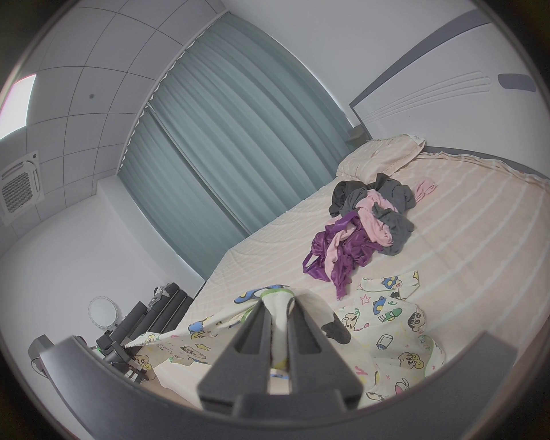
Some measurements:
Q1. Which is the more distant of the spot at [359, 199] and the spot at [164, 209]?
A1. the spot at [164, 209]

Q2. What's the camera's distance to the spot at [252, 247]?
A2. 1.26 metres

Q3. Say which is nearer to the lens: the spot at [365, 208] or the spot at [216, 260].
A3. the spot at [365, 208]

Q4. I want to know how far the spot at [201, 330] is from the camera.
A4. 0.09 metres

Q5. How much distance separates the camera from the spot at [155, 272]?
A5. 2.12 metres

